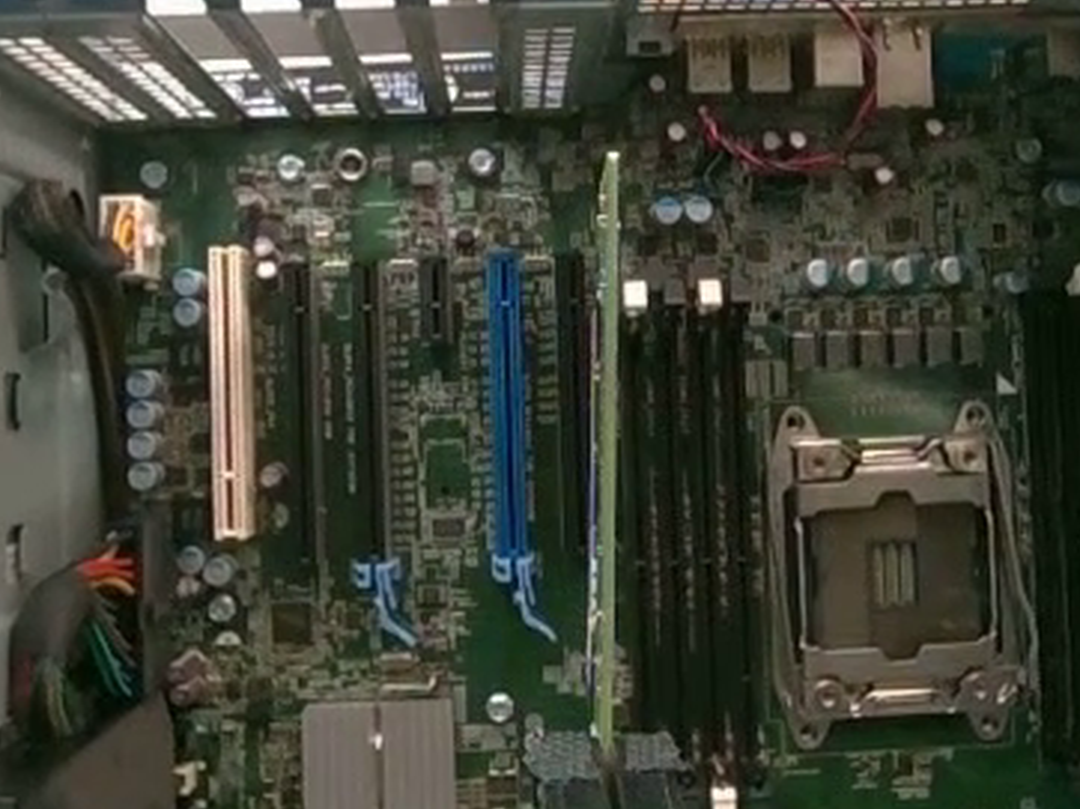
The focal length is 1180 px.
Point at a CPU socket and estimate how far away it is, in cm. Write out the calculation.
Position in the image: (884, 535)
Edges: (888, 439), (897, 714)
Apparent size = sqrt((897 - 888)^2 + (714 - 439)^2) = 275 px
True size: about 8.2 cm
Distance = focal length * true size / apparent size = 1180 * 8.2 / 275 = 35.2 cm
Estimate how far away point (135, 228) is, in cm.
33.5
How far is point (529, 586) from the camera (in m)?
0.345
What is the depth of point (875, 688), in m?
0.352
